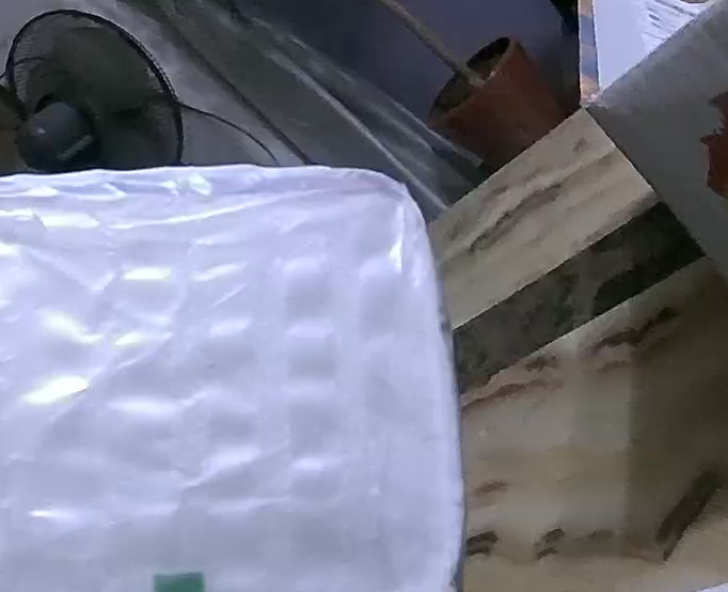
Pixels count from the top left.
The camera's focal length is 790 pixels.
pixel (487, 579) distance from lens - 492mm
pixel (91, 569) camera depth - 87mm
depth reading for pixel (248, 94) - 1672mm
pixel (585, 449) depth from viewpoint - 510mm
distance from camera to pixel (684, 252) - 565mm
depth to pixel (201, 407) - 97mm
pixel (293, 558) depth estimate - 93mm
